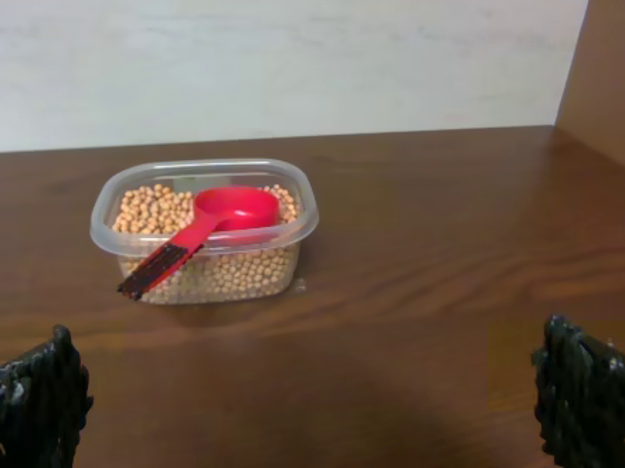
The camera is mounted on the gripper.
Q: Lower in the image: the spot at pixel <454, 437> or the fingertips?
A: The spot at pixel <454, 437>.
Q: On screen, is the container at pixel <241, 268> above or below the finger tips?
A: Above.
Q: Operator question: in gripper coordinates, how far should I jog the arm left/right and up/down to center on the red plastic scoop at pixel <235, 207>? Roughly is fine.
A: Left by 5 centimetres, down by 8 centimetres.
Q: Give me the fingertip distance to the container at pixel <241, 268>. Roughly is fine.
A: Around 23 centimetres.
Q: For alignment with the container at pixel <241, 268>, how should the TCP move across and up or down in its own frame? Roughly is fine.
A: Left by 4 centimetres, down by 10 centimetres.
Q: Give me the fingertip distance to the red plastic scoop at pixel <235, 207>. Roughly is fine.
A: Around 27 centimetres.
